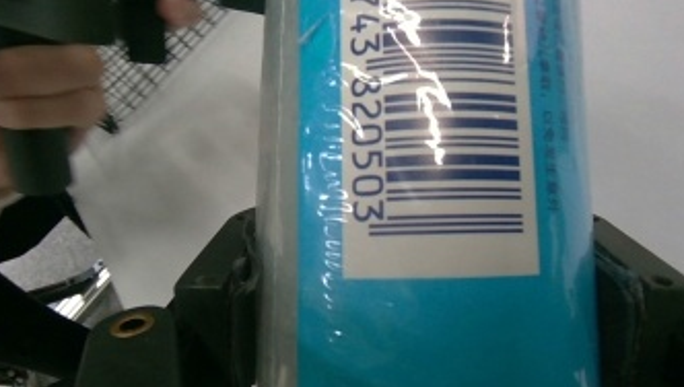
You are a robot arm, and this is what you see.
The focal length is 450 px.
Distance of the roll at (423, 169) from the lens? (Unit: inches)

2.3 in

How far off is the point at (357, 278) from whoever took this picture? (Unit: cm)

5.8 cm

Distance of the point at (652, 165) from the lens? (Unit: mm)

163 mm

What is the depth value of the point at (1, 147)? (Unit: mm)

192 mm

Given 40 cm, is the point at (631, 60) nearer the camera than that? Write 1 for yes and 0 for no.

1

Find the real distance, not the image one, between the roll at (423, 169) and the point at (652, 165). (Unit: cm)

15.0 cm

